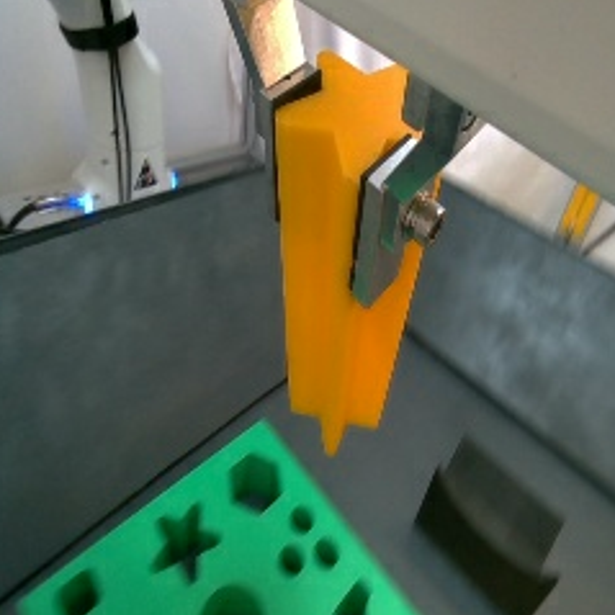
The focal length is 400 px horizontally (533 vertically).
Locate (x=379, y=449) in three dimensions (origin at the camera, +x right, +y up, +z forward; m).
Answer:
(0.089, -0.132, 0.498)

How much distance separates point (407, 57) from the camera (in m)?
0.081

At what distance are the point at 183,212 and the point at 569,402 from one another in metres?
0.538

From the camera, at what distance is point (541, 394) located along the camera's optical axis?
1.830ft

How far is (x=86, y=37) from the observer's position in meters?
0.496

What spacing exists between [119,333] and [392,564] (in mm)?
331

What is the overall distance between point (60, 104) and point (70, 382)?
0.573m

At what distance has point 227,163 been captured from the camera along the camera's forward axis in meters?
1.049

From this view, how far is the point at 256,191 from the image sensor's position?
21.39 inches

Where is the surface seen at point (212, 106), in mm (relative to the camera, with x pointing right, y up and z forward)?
(-252, 399, 1071)

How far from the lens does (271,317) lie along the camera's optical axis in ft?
1.754

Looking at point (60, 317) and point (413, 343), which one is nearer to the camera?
point (60, 317)

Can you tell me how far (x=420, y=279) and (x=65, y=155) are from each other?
710mm

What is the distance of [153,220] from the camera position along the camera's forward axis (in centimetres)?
44.9

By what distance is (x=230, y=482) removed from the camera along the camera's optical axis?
0.389 m

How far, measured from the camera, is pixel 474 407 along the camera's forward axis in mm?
573

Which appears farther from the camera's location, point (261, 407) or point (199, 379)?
point (261, 407)

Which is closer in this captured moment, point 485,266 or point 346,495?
point 346,495

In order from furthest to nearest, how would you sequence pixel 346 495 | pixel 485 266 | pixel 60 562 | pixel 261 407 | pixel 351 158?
pixel 485 266
pixel 261 407
pixel 346 495
pixel 60 562
pixel 351 158

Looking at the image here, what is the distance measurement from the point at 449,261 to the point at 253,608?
49.4cm

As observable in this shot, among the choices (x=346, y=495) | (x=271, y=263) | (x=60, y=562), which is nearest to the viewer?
(x=60, y=562)

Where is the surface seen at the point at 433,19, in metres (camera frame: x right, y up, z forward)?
(0.023, 0.040, 0.075)

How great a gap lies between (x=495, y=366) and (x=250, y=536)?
414 mm
